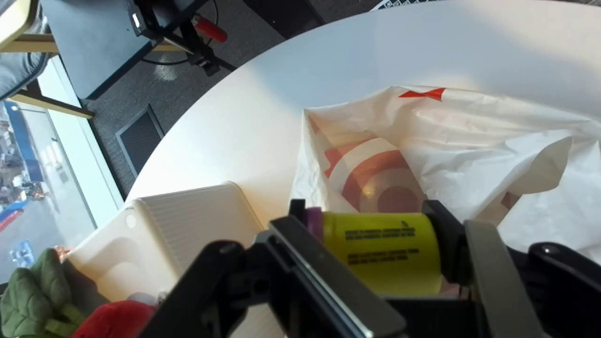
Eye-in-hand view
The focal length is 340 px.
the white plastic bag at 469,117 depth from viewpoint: 31.4 cm.
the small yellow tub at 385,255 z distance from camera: 13.5 cm.
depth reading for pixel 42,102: 141.1 cm.
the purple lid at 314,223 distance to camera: 13.8 cm.
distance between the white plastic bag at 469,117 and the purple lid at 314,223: 24.0 cm.
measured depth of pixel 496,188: 28.0 cm.
